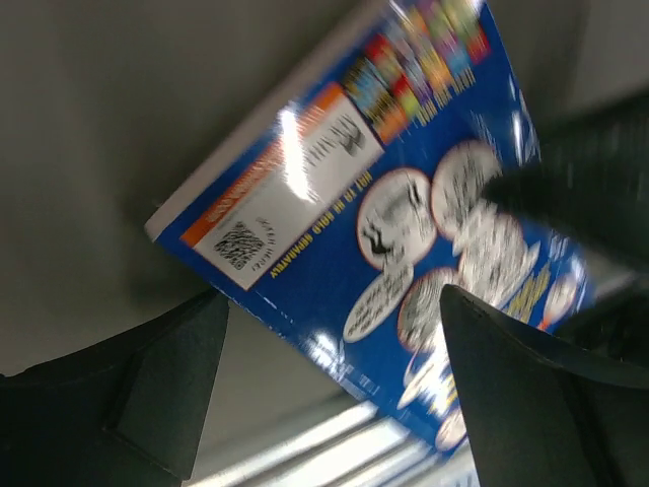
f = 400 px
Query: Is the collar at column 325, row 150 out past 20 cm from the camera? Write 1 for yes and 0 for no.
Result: No collar in view, so I can't say.
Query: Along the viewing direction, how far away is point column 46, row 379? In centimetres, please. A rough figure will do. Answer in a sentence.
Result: Point column 46, row 379 is at a depth of 6 cm.
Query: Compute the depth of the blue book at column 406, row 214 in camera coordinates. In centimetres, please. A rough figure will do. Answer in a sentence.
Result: Along the camera's viewing axis, the blue book at column 406, row 214 is 14 cm out.
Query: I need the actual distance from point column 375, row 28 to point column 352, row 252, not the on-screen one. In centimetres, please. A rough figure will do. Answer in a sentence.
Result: The real-world distance between point column 375, row 28 and point column 352, row 252 is approximately 7 cm.
